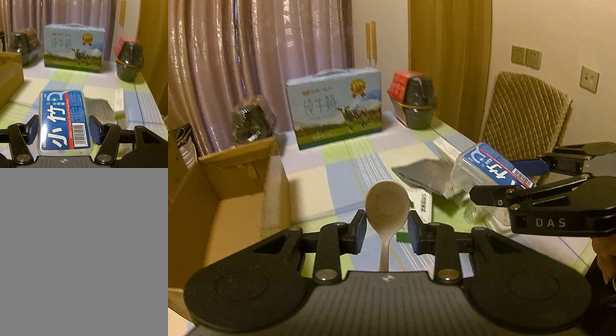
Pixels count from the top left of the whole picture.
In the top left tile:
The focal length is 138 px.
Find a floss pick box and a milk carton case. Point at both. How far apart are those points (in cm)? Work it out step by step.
Floss pick box: pixel (64, 120), depth ~ 12.4 cm
Milk carton case: pixel (73, 48), depth ~ 59.9 cm
Gap in the image plane ~ 20.3 cm
Depth gap = 59.9 - 12.4 = 47.5 cm
Distance = sqrt(gap in the image plane**2 + depth gap**2) = sqrt(20.3**2 + 47.5**2) = 51.7 cm
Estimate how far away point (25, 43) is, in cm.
61.3
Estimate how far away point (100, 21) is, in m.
1.350
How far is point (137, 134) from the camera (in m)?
0.074
